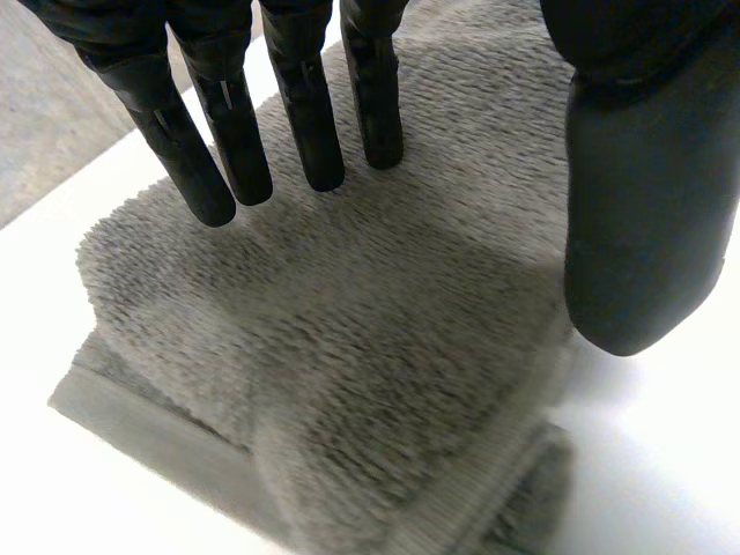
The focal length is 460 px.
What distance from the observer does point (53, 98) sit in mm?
518

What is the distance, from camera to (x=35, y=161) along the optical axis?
0.524 metres

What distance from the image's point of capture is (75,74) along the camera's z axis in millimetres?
524

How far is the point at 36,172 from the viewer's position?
0.527 metres

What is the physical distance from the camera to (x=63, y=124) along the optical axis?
53.1cm

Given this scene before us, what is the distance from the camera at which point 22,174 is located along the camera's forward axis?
51.9cm
